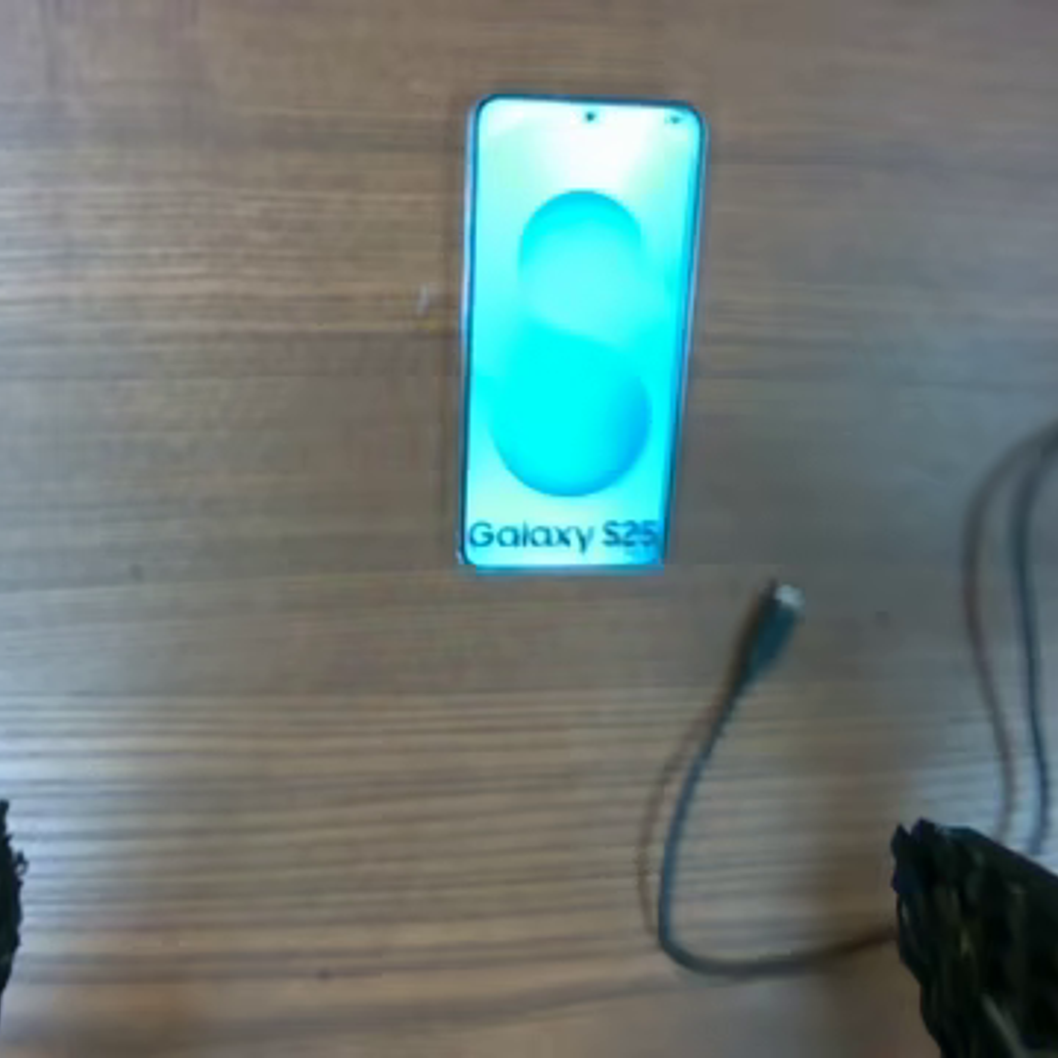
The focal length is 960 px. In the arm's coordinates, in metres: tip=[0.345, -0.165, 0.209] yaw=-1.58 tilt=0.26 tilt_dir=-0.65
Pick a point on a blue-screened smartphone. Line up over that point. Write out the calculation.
Blue-screened smartphone: pixel (583, 163)
Where the gripper would land: (369, 465)
Error right in the image ≈ 0.065 m
Error up in the image ≈ 0.093 m
Image right, in the arm's axes = (cos(yaw), sin(yaw)) = (cos(-1.58), sin(-1.58)) = (-0.009, -1.000)
Image up, in the arm's axes = (-sin(yaw), cos(yaw)) = (1.000, -0.009)
Move = error right * image right + error up * image up = 0.065 * (-0.009, -1.000) + 0.093 * (1.000, -0.009) = (0.092, -0.066) m
New position = tip + move = (0.345, -0.165) + (0.092, -0.066) = (0.437, -0.231) m
Distance to move = sqrt(0.092^2 + (-0.066)^2) = 0.113 m
Lined up before moving (within 0.02 m)? 0.113 >= 0.02, so no
